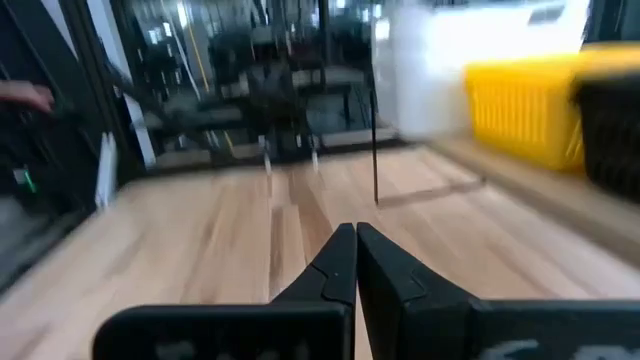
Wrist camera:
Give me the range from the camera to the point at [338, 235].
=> 92 mm
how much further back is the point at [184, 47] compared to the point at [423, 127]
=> 3046 mm
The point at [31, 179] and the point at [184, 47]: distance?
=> 3120 mm
